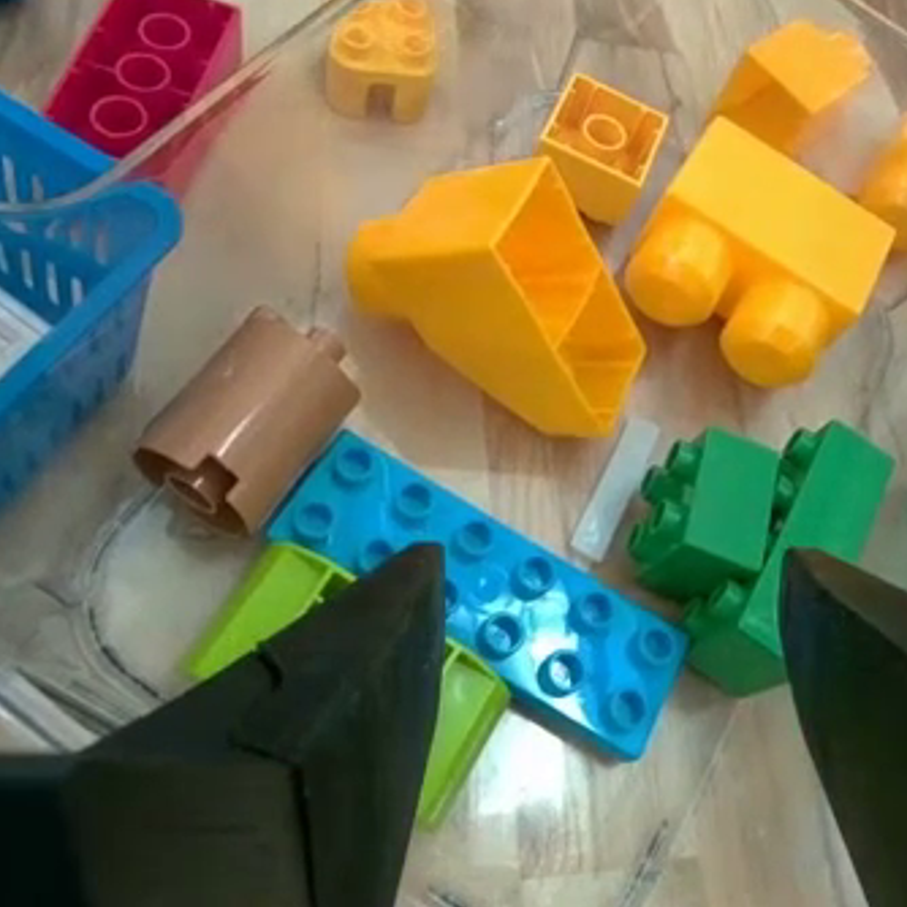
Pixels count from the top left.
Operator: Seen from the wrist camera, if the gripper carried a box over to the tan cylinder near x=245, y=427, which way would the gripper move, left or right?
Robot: Left.
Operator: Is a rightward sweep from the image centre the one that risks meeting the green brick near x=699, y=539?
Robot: Yes.
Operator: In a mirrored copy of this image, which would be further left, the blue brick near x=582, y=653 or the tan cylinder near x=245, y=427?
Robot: The blue brick.
